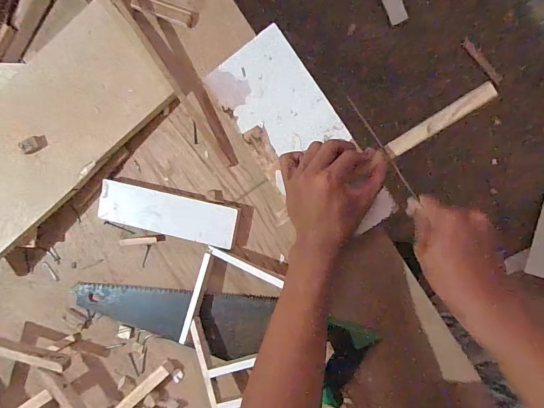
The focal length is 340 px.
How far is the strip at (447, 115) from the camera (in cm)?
40.3
